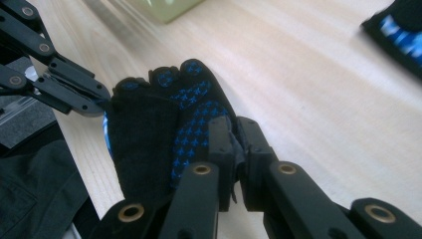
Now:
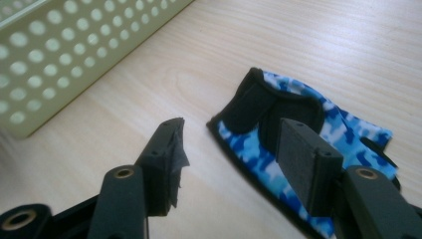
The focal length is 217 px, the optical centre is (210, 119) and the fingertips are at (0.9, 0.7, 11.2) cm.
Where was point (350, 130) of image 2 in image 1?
out of view
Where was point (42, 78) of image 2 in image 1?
out of view
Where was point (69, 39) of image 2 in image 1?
out of view
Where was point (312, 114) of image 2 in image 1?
out of view
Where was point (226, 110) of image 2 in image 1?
[397, 4]
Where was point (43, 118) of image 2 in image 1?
[183, 7]
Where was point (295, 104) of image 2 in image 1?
out of view
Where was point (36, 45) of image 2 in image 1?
out of view
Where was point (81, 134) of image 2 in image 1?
[218, 25]
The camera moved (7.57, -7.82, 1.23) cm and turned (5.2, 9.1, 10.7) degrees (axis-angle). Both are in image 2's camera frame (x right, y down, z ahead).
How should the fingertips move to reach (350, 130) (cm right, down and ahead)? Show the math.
Match in image 1: out of view, so can't triangulate
Depth ≈ 14.8 cm
Right of the camera ≈ 9.7 cm
Down from the camera ≈ 0.8 cm
Offset = (right, down, depth) - fingertips = (9.7, 0.8, 14.8) - (0.9, 0.7, 11.2) = (8.8, 0.1, 3.6) cm
Between the fingers? no
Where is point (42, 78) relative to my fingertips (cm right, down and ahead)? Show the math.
Match in image 1: out of view, so can't triangulate
Depth ≈ 17.8 cm
Right of the camera ≈ -14.0 cm
Down from the camera ≈ -3.4 cm
Offset = (right, down, depth) - fingertips = (-14.0, -3.4, 17.8) - (0.9, 0.7, 11.2) = (-14.9, -4.1, 6.6) cm
Between the fingers? no
